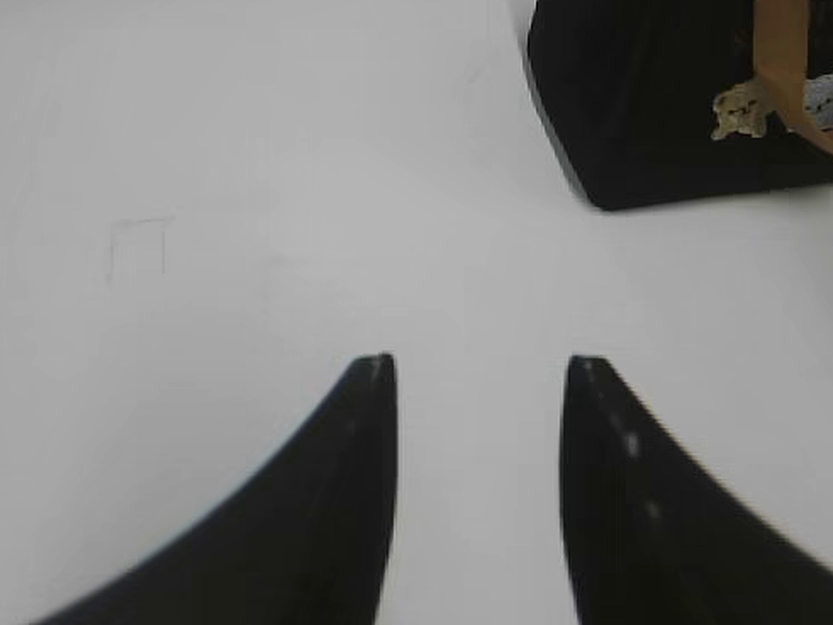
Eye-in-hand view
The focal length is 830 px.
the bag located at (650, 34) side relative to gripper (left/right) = right
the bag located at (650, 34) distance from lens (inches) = 15.7
